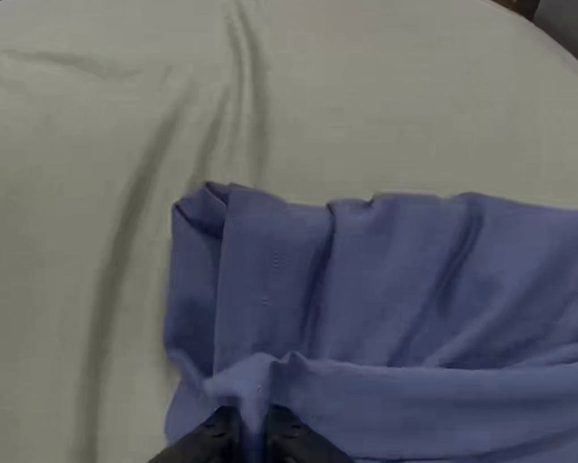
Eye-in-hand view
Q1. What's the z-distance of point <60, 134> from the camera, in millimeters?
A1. 191 mm.

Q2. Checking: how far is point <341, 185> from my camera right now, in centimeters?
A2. 18.4 cm.

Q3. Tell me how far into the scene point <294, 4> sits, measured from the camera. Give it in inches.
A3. 14.6 in.

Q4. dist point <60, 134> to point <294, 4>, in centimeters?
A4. 34.3 cm.

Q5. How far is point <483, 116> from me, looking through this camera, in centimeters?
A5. 26.5 cm.

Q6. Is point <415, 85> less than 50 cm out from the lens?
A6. Yes.

